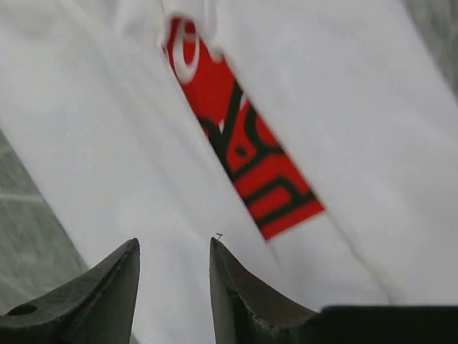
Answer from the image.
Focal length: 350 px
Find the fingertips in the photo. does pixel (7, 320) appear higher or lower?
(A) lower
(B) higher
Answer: (A) lower
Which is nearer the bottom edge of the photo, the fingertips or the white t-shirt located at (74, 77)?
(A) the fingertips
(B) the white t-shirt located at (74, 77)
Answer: (A) the fingertips
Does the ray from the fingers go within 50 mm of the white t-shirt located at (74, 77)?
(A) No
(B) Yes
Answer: (A) No
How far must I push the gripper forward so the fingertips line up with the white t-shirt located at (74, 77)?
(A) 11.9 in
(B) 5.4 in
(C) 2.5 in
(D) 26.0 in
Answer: (B) 5.4 in
